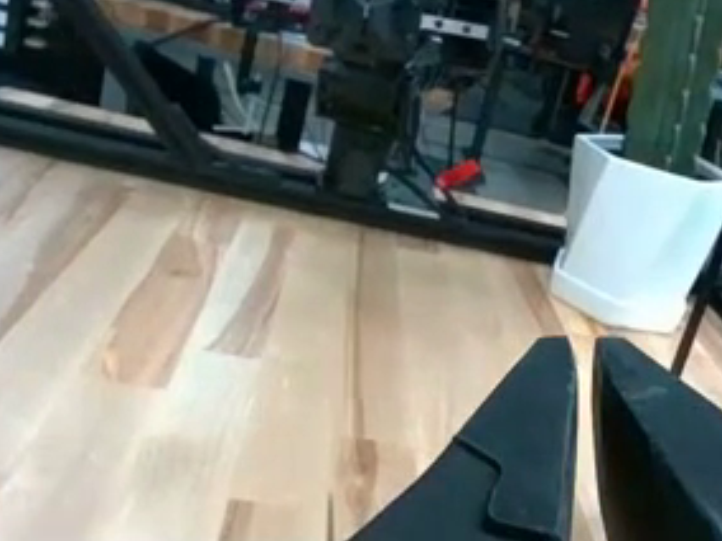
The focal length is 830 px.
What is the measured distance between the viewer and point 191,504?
35.5cm

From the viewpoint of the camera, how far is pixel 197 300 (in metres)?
0.52

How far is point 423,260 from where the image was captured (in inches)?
26.32

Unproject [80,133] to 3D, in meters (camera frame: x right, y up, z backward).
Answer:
(-0.226, 0.114, -0.738)

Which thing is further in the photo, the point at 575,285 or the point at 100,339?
the point at 575,285

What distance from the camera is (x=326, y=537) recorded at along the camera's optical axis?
13.82 inches

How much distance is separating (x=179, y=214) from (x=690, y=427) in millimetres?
581

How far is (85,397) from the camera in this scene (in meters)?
0.41

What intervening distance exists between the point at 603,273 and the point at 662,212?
0.07 m

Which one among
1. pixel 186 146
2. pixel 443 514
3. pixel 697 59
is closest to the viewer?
pixel 443 514

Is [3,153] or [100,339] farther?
[3,153]

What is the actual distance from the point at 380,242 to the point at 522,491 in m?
0.62

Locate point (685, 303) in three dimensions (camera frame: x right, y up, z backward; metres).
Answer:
(0.275, -0.029, -0.676)

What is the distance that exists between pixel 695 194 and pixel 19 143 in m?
0.53

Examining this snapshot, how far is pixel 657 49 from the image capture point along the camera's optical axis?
2.088 feet

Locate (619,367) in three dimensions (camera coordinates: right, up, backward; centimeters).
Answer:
(3.0, -1.1, -9.3)

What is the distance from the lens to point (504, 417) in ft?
0.26

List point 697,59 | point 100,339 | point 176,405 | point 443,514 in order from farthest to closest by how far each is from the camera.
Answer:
point 697,59, point 100,339, point 176,405, point 443,514

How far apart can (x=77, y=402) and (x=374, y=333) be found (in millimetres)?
184

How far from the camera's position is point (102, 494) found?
35.1 cm

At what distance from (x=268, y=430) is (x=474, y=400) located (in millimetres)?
127

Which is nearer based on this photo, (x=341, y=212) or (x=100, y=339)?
(x=100, y=339)

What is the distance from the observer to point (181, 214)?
634 mm
